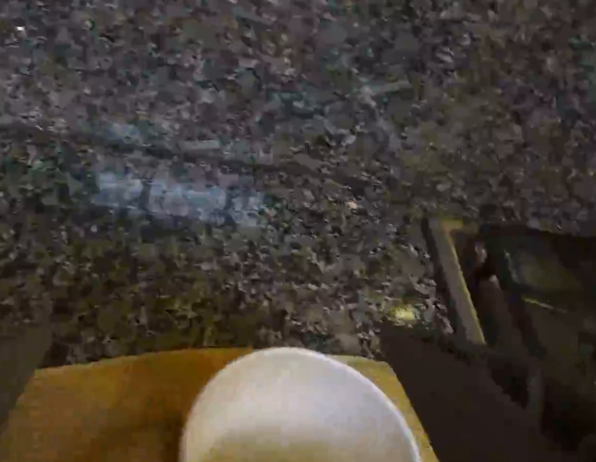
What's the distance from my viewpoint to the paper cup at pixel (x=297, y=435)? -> 22.9 centimeters
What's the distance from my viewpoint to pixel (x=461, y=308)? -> 41.3 centimeters
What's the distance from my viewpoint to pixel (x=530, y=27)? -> 39.8 centimeters
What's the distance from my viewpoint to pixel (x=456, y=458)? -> 8.8 centimeters
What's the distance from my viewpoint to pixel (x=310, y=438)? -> 22.8 centimeters
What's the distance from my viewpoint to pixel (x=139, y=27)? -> 35.6 centimeters
